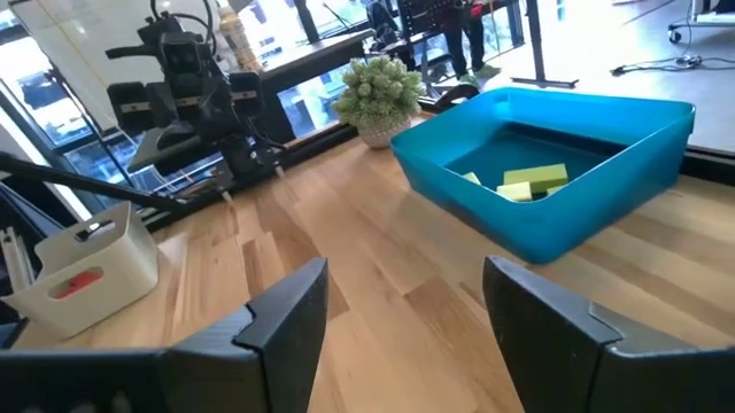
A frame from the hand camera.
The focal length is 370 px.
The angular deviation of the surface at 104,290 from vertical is 4 degrees.
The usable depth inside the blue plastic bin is 66mm.
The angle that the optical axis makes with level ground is 28 degrees.
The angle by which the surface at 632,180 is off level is 83 degrees.
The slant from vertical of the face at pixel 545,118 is 4 degrees.
